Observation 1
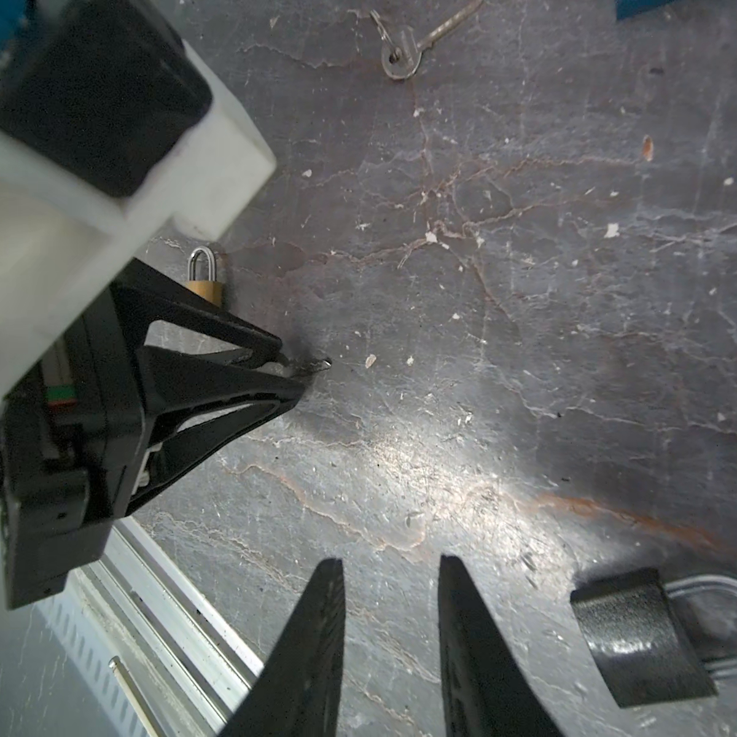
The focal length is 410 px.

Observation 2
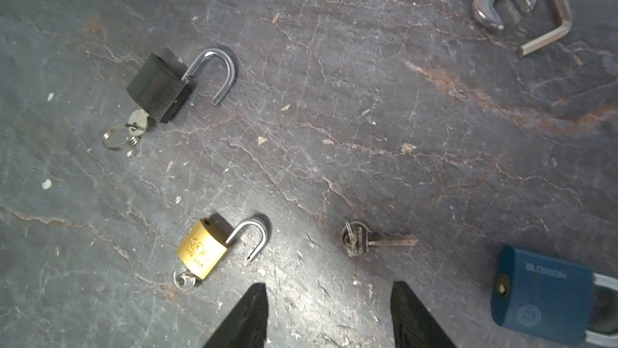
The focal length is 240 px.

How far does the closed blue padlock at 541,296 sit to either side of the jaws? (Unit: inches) right: 4.0
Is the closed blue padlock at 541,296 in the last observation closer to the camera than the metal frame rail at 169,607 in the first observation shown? yes
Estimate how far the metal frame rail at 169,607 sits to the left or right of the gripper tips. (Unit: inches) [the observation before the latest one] left: 5.2
